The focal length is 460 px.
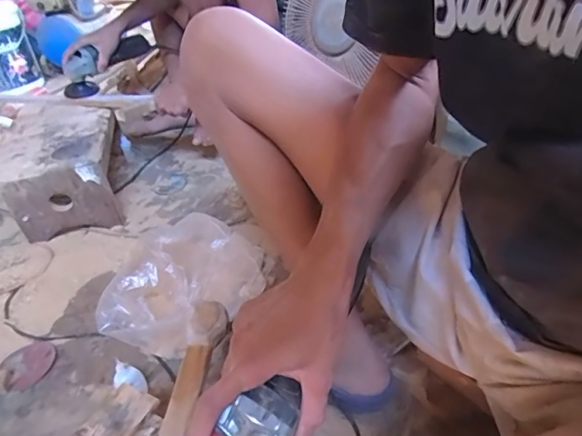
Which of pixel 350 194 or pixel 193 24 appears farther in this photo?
pixel 193 24

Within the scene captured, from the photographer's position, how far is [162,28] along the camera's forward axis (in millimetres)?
1504

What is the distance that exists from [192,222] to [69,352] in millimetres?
325

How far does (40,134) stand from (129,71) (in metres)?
0.620

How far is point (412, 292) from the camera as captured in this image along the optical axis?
19.73 inches

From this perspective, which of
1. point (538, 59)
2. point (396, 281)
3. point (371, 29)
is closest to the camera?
point (538, 59)

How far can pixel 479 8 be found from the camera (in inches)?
10.95

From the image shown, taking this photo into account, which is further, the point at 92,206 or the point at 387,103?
the point at 92,206

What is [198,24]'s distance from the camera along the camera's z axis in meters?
0.531

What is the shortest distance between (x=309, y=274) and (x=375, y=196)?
0.330 ft

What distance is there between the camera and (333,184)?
0.447 m

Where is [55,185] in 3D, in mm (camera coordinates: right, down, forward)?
(-531, -74, 1039)

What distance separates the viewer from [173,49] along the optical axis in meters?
1.516

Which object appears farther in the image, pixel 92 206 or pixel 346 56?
pixel 92 206

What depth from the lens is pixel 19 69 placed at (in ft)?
7.038

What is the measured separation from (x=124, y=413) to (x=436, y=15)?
0.514 m

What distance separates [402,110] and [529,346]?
25.0cm

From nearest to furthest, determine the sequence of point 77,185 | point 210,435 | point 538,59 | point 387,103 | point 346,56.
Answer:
point 538,59 → point 210,435 → point 387,103 → point 346,56 → point 77,185

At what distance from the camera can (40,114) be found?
1.260 meters

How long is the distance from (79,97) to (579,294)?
1.323 m

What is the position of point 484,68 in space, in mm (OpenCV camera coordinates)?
(127, -98, 296)

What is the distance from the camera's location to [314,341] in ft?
1.239

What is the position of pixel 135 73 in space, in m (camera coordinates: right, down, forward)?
(-0.566, -0.527, 1.676)
